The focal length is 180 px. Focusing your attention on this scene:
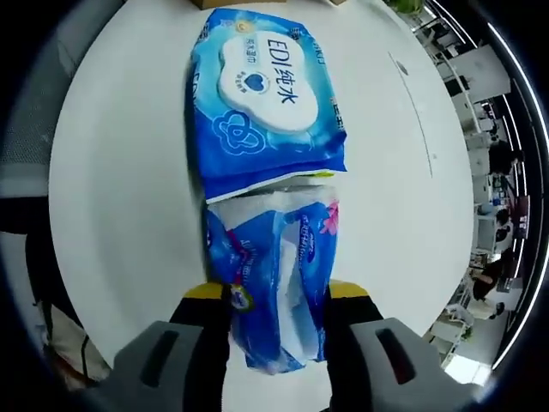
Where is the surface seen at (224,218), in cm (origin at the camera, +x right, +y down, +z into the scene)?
(-2.9, 0.9, 10.1)

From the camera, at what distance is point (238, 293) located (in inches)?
3.34

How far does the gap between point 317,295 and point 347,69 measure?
0.264m

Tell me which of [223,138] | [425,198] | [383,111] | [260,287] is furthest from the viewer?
[425,198]

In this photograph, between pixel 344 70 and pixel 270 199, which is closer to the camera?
pixel 270 199

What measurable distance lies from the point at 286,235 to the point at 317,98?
107mm

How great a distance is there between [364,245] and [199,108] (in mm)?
200

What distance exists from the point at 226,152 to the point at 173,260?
94 mm

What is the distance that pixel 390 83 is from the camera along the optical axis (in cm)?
21.7

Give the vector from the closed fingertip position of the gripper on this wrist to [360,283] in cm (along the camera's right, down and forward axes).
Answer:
(8.8, 3.9, 5.2)

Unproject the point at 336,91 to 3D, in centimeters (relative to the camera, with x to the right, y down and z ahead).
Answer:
(7.2, -13.1, 17.4)

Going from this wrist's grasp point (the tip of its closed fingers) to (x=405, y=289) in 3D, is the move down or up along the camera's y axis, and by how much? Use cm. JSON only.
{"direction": "down", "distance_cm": 8.7}

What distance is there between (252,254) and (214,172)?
0.052 metres

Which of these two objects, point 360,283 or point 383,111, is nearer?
point 360,283

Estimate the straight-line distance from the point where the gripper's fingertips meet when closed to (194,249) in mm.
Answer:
77

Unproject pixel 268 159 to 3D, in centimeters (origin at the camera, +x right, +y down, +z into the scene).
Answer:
(-0.4, -2.7, 10.9)

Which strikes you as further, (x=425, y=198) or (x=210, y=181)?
(x=425, y=198)

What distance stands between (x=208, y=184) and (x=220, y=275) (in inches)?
2.11

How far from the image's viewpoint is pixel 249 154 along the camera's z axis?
10.6 centimetres

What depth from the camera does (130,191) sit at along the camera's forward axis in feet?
0.369

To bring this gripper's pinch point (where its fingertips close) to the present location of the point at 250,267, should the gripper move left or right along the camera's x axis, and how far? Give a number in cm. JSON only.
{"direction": "left", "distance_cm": 2.4}

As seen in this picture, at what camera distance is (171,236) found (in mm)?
124

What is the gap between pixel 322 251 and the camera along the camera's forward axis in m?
0.091

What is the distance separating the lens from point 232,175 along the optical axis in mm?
103

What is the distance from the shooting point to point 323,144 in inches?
4.76

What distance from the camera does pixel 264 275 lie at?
3.25 inches

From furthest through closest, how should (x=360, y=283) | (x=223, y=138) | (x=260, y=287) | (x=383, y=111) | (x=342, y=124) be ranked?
(x=383, y=111)
(x=360, y=283)
(x=342, y=124)
(x=223, y=138)
(x=260, y=287)
